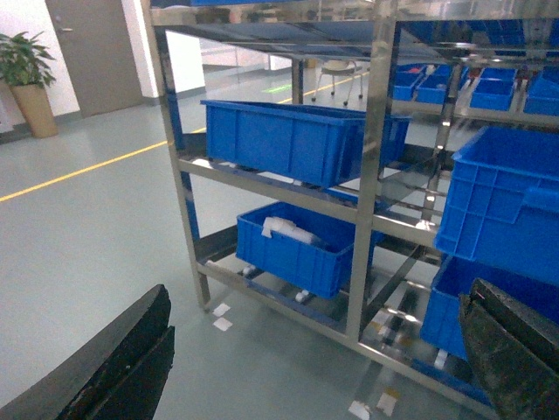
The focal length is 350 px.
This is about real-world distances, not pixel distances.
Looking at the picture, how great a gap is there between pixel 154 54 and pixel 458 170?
2.766 ft

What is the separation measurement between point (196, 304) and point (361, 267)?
889 millimetres

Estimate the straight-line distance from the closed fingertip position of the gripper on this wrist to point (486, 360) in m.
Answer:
0.046

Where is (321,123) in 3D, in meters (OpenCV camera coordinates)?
(0.084, -0.222, 0.846)

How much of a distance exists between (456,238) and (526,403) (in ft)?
1.788

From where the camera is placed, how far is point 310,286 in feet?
3.796

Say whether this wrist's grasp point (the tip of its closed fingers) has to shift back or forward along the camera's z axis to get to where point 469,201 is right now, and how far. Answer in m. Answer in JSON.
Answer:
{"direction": "forward", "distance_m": 0.443}

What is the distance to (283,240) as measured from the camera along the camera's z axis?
1166mm

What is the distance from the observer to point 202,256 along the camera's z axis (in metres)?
1.322

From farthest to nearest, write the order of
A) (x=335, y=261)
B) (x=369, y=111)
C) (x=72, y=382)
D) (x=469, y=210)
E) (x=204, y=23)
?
(x=335, y=261), (x=204, y=23), (x=369, y=111), (x=469, y=210), (x=72, y=382)

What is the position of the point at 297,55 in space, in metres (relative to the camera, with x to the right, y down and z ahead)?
(0.041, -0.623, 1.369)

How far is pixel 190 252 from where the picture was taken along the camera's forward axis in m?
1.296

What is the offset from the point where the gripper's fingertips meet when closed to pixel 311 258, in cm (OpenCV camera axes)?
(6.9, 11.0, 102.1)

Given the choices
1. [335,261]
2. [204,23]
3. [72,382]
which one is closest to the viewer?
[72,382]

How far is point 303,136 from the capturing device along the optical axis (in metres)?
0.883

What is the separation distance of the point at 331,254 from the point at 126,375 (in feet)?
3.323

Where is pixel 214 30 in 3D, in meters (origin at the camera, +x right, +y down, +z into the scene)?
(-0.188, -0.485, 0.919)

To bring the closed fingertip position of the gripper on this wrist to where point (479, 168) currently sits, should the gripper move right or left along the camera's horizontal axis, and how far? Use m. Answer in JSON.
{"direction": "right", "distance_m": 0.275}

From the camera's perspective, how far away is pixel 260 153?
97.6 cm

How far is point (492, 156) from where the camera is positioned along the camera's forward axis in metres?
0.877

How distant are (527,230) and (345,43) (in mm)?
651

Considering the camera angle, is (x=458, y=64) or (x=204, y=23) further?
(x=458, y=64)

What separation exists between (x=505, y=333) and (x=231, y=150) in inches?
39.42

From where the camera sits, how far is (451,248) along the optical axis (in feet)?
1.916

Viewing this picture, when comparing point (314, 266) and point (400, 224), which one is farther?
point (314, 266)

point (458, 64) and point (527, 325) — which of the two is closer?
point (527, 325)

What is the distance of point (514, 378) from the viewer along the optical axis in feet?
0.259
